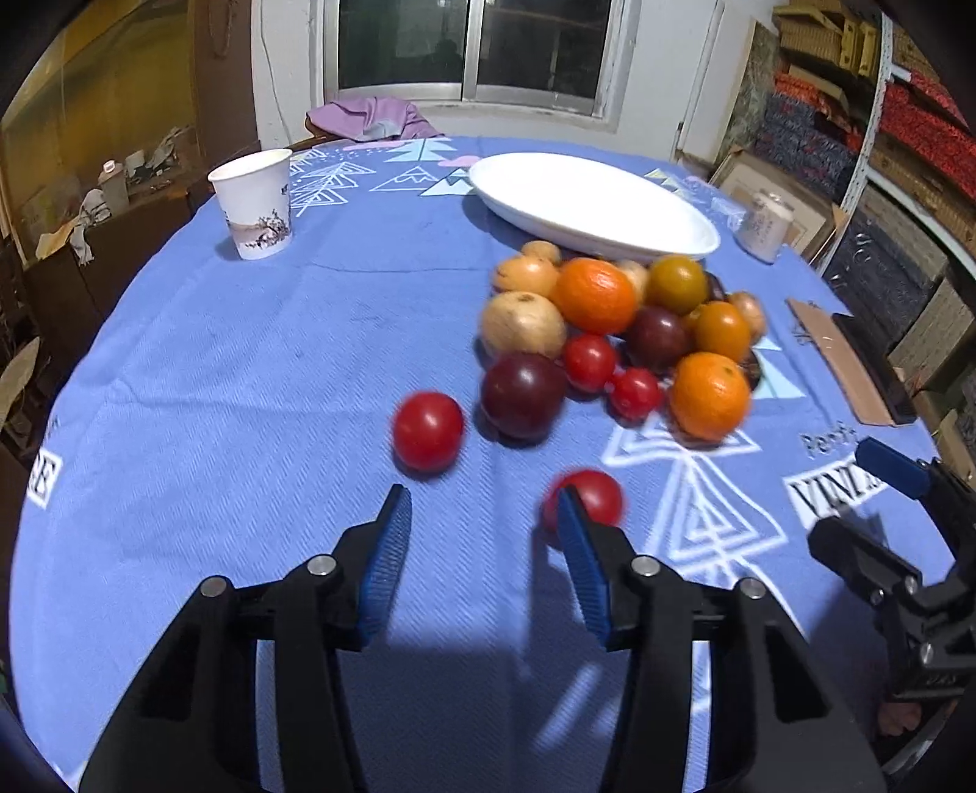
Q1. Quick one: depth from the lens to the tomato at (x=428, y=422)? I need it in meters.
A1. 0.143 meters

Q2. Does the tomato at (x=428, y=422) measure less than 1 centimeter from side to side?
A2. No

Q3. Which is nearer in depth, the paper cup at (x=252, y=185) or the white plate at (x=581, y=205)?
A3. The paper cup

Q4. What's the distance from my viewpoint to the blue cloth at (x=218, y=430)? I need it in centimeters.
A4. 15.6 centimeters

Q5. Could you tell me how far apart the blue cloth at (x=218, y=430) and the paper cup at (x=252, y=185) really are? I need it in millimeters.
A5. 190 millimeters

